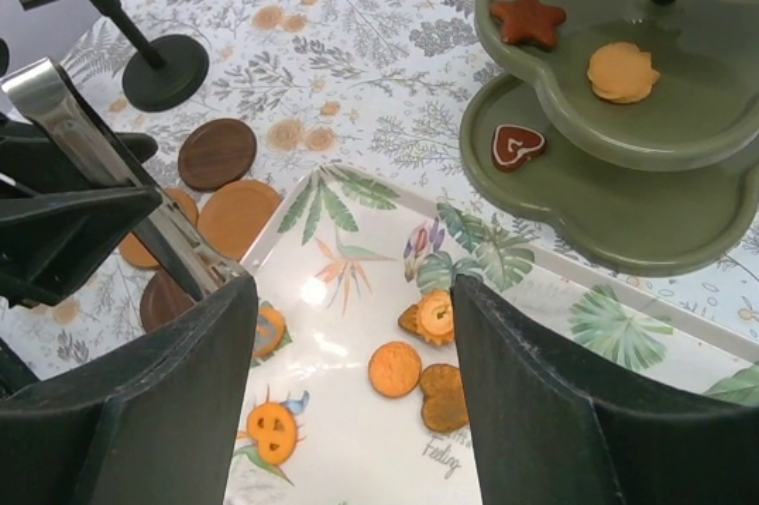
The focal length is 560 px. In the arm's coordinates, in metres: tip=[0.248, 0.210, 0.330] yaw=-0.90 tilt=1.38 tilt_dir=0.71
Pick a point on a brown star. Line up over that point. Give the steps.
Brown star: pixel (529, 20)
Going straight down, the gripper lands at: (459, 435)
Offset right in the image ≈ 0.083 m
Offset up in the image ≈ 0.239 m
Image right, in the arm's axes = (cos(yaw), sin(yaw)) = (cos(-0.90), sin(-0.90)) = (0.622, -0.783)
Image up, in the arm's axes = (-sin(yaw), cos(yaw)) = (0.783, 0.622)
Move = offset right × image right + offset up × image up = 0.083 × (0.622, -0.783) + 0.239 × (0.783, 0.622) = (0.239, 0.084) m
Target = tip + move = (0.248, 0.210) + (0.239, 0.084) = (0.487, 0.294) m
Length of the move = √(0.239² + 0.084²) = 0.253 m
Lined up to begin with (within 0.02 m)? 0.253 ≥ 0.02, so no
